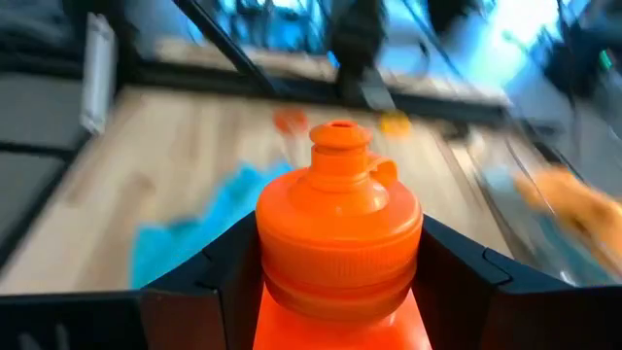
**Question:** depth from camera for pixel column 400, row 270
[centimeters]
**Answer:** Approximately 7.8 centimeters

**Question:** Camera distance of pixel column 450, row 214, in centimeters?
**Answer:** Approximately 42.9 centimeters

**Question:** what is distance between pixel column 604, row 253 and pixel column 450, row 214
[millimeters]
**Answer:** Approximately 157 millimeters

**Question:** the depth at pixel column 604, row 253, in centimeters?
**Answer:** Approximately 32.0 centimeters

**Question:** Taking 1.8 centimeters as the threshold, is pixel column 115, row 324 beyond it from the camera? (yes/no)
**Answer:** Yes

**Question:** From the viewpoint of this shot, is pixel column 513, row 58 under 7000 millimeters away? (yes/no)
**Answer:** Yes

